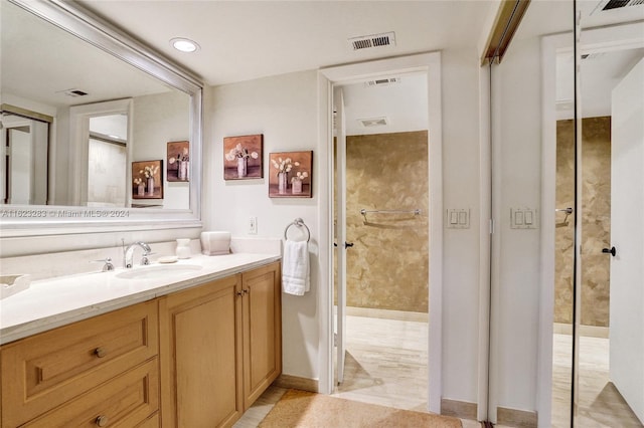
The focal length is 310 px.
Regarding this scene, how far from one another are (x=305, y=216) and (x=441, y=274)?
2.96 feet

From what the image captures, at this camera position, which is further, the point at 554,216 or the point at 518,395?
the point at 518,395

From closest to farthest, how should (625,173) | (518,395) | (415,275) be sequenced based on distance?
(625,173) < (518,395) < (415,275)

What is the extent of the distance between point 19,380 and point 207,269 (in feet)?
2.54

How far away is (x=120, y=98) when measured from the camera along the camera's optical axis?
1687 millimetres

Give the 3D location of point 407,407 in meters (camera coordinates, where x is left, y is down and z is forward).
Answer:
(-0.51, 1.17, 1.90)

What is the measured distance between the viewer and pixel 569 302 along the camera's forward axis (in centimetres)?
100

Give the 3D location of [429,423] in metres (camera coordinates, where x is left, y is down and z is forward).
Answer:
(-0.60, 1.17, 1.75)

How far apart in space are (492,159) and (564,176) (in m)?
0.76

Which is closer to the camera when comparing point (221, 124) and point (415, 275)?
point (221, 124)

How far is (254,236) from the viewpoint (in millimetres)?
2172

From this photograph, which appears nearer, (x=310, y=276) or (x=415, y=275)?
(x=310, y=276)

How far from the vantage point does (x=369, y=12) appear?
58.2 inches

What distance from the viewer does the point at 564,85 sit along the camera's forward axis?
1019mm

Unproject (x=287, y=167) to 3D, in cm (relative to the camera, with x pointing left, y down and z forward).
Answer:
(23, -31, 208)

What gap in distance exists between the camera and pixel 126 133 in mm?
1729

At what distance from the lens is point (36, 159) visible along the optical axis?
1.33 metres

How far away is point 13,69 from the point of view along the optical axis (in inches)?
48.4

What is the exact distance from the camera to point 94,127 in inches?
61.6

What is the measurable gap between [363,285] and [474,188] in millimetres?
2101

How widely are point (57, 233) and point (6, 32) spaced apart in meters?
0.80

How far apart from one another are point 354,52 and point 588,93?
51.4 inches

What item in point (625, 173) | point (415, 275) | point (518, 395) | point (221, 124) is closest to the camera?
point (625, 173)
